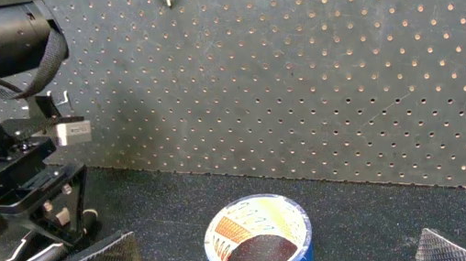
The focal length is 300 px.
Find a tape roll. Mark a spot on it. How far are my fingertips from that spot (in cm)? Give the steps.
Where the fingertips would meet: pixel (279, 235), depth: about 9.9 cm
Tape roll: pixel (258, 237), depth: about 30.8 cm
Forward = object depth - fingertip depth = 30.8 - 9.9 = 20.9 cm
Right of the fingertips: about -2.1 cm
Down from the fingertips: about 6.7 cm
Straight-line distance = sqrt(forward^2 + right^2 + down^2) = sqrt(20.9^2 + (-2.1)^2 + 6.7^2) = 22.0 cm
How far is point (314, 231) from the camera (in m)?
0.311
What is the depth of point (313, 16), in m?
0.304
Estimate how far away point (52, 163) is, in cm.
47.4
